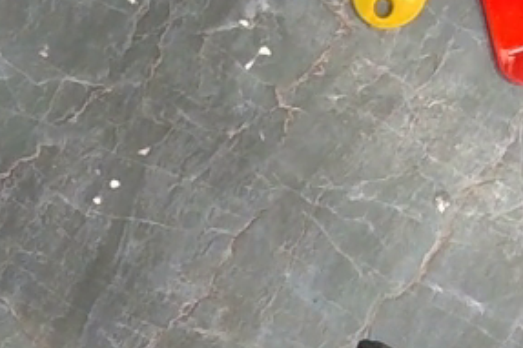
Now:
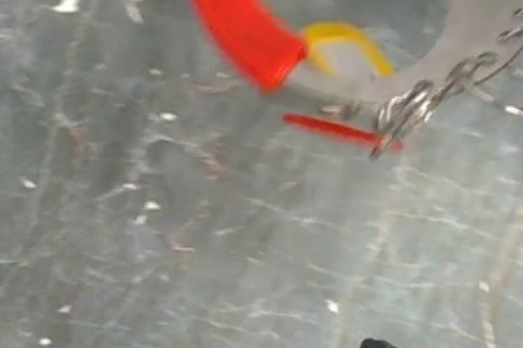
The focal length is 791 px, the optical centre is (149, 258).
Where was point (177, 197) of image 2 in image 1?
[294, 47]
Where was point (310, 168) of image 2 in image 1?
[451, 42]
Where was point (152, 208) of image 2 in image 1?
[264, 54]
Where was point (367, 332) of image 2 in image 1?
[472, 241]
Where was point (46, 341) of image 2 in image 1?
[115, 183]
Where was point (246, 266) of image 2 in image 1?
[355, 141]
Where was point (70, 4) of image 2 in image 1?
out of view
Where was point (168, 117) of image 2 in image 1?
out of view
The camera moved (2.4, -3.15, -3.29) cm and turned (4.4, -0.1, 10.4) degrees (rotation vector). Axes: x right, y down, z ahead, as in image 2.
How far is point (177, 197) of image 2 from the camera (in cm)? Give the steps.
In image 1: (294, 47)
Lens distortion: small
Corrected for the turn = (294, 47) rotated by (-4.4, 0.1, -10.4) degrees = (258, 88)
Disparity in y = 88 - 197 = -109 px
Pixels from centre = 88 - 258 = -170 px
Depth = (focal length * move down - pixels from centre * move ahead) / disparity = (791 * (-3.15) - (-170) * (-3.29)) / (-109) = (-2491.65 - 559.3) / (-109) = -3050.95 / (-109) = 28.0 cm
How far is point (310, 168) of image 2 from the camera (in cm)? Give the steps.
In image 1: (451, 42)
Lens distortion: small
Corrected for the turn = (451, 42) rotated by (-4.4, 0.1, -10.4) degrees = (409, 56)
Disparity in y = 56 - 168 = -112 px
Pixels from centre = 56 - 258 = -202 px
Depth = (focal length * move down - pixels from centre * move ahead) / disparity = (791 * (-3.15) - (-202) * (-3.29)) / (-112) = (-2491.65 - 664.58) / (-112) = -3156.23 / (-112) = 28.2 cm
